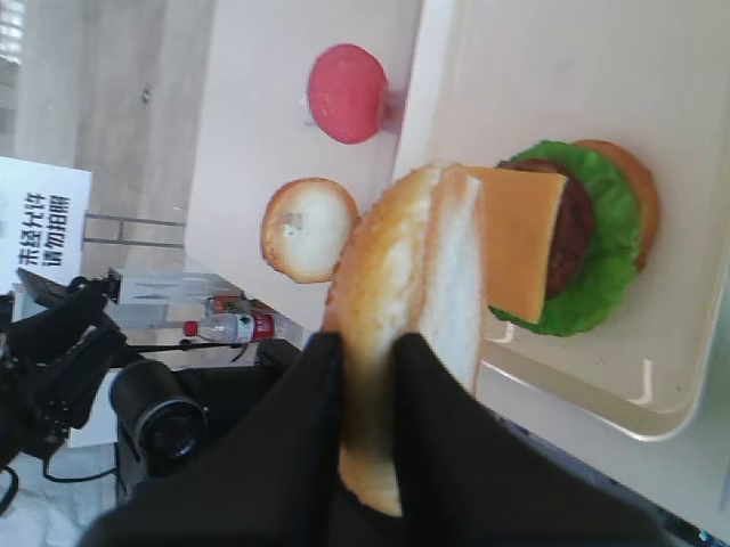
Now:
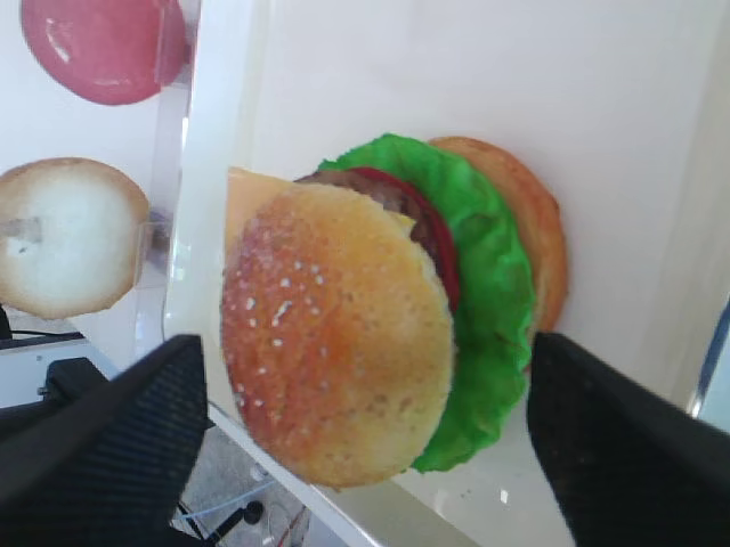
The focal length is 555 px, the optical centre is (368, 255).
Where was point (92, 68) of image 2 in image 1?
[339, 121]
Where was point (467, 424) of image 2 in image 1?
[601, 300]
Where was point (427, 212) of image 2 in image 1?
[572, 180]
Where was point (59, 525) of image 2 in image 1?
on the gripper
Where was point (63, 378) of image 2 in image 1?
[271, 352]
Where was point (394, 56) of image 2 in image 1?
[541, 100]
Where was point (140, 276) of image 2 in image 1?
hidden
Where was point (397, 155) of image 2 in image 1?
[551, 152]
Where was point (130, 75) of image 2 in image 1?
[358, 125]
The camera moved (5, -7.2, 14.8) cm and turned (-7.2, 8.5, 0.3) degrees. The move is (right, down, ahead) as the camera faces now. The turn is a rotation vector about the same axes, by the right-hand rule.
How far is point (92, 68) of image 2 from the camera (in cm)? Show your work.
Same point in image 1: (339, 121)
Lens distortion: small
Without the rotation = (339, 121) rotated by (7.2, -8.5, -0.3) degrees = (251, 41)
Parallax in x = 251 − 92 = 159 px
Pixels from centre = 251 − 368 = -117 px
Depth = (focal length × move right − pixels from centre × move ahead) / parallax = (555 × 5 − (-117) × 14.8) / 159 = (2775 − (-1731.6)) / 159 = 4506.6 / 159 = 28.3 cm
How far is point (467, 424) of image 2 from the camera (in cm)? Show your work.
Same point in image 1: (601, 300)
Lens distortion: small
Without the rotation = (601, 300) rotated by (7.2, -8.5, -0.3) degrees = (509, 229)
Parallax in y = 229 − 424 = -195 px
Pixels from centre = 229 − 255 = -26 px
Depth = (focal length × move down − pixels from centre × move ahead) / parallax = (555 × (-7.2) − (-26) × 14.8) / (-195) = (-3996 − (-384.8)) / (-195) = -3611.2 / (-195) = 18.5 cm
